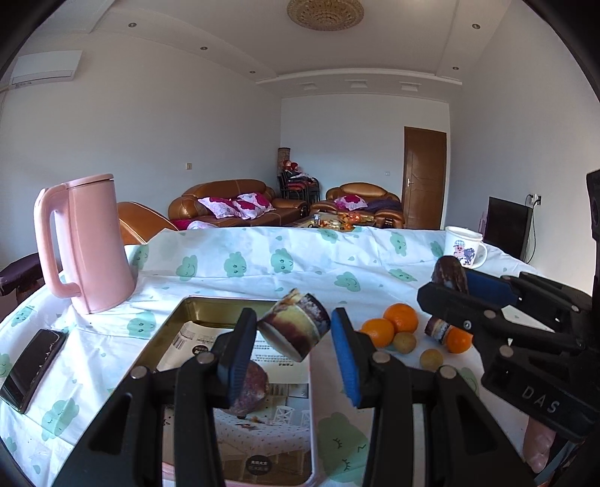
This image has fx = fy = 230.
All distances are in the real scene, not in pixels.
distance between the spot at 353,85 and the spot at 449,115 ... 197 cm
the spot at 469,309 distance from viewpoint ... 9 cm
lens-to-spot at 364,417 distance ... 15 cm
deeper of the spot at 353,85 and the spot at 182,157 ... the spot at 353,85
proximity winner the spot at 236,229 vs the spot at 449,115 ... the spot at 236,229
